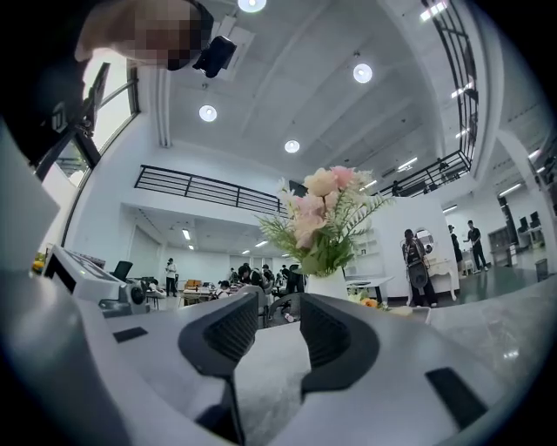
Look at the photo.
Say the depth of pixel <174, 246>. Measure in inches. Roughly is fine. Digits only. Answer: 208
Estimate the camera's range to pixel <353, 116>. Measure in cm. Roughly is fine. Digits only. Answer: 299
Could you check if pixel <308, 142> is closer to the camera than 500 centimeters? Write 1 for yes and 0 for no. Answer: 1
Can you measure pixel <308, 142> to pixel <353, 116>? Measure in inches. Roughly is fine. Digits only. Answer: 67
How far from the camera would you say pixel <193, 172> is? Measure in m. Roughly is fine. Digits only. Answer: 3.17
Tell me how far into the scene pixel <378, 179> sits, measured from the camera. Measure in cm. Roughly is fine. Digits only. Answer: 495
